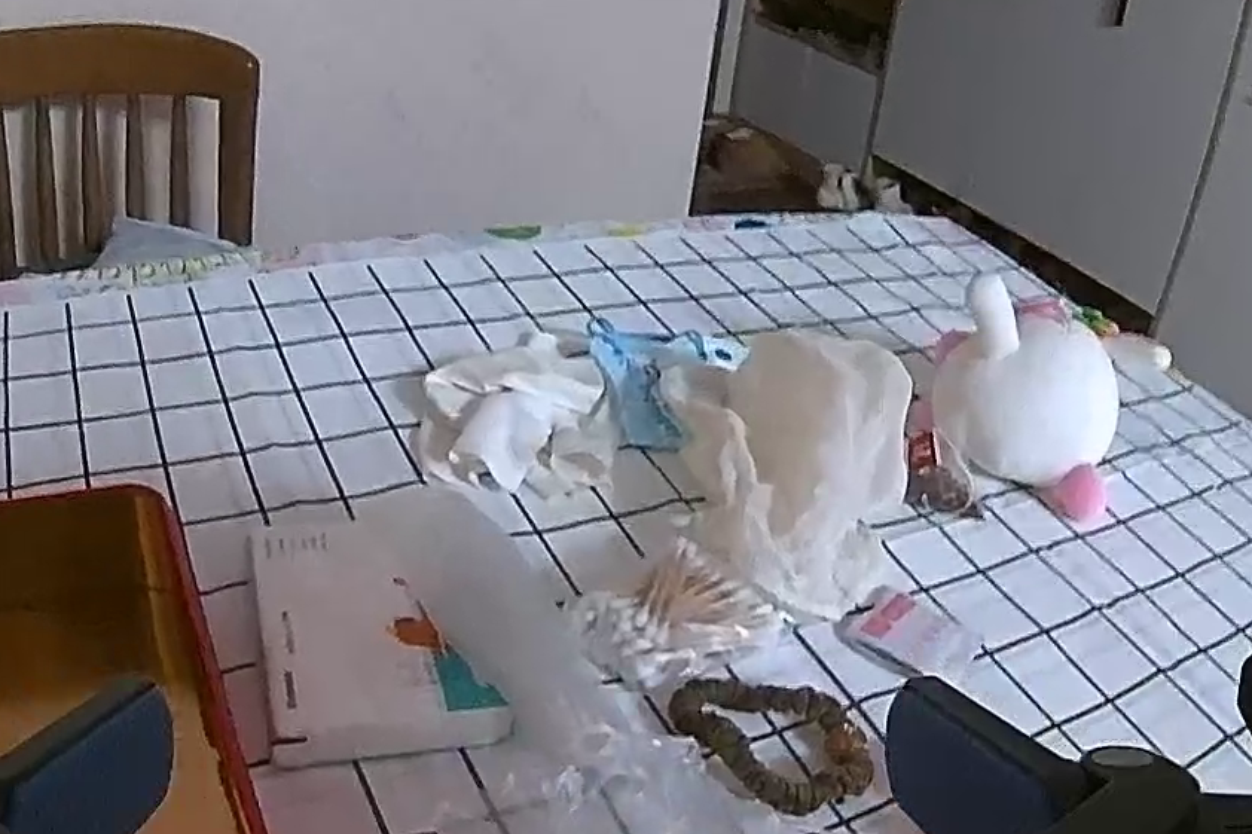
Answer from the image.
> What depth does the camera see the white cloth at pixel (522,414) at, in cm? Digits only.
53.7
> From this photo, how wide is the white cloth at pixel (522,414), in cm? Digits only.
9.2
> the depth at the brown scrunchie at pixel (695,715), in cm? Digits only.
39.3
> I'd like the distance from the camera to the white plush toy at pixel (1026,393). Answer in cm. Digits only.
52.2
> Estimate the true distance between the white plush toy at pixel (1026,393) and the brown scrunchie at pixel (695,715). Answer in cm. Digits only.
25.9
